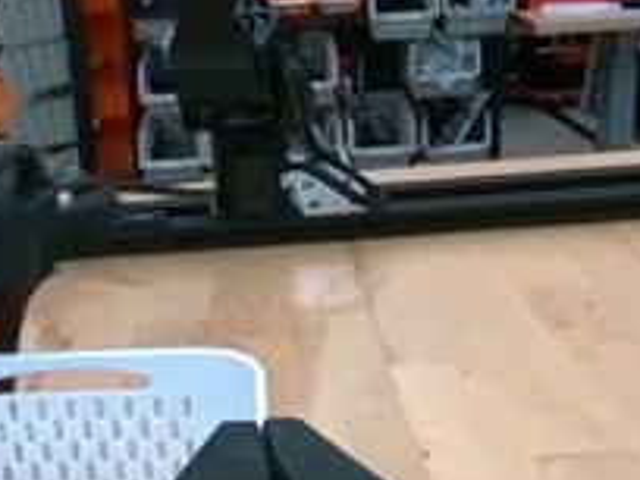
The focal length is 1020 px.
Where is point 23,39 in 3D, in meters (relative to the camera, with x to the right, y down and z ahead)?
(-0.745, -0.505, 2.493)

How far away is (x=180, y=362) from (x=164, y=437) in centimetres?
2.9

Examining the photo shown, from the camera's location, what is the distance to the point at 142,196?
0.788m

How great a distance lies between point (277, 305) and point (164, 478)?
0.262 m

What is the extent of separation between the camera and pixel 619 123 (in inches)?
101.09

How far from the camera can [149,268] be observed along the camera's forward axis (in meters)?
0.686

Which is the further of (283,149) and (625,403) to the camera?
(283,149)

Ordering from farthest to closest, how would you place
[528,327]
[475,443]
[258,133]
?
[258,133] > [528,327] > [475,443]

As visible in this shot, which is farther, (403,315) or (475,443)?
(403,315)

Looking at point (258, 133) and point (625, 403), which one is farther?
point (258, 133)

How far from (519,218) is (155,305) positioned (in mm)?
271

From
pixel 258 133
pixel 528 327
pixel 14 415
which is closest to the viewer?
pixel 14 415

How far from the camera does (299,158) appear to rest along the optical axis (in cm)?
76.2

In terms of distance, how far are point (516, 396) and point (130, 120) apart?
213.1 cm

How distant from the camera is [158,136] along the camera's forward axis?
99.56 inches

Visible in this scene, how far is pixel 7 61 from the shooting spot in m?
2.513

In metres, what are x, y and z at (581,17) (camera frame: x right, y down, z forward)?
(0.492, -0.427, 2.085)

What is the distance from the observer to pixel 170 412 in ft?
1.169

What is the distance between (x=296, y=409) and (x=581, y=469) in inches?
5.11

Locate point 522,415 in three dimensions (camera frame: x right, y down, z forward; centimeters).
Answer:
(9.0, 8.1, 48.4)

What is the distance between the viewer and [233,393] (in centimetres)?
34.8

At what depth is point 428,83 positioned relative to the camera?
6.837 ft

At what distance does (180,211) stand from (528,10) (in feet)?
5.018
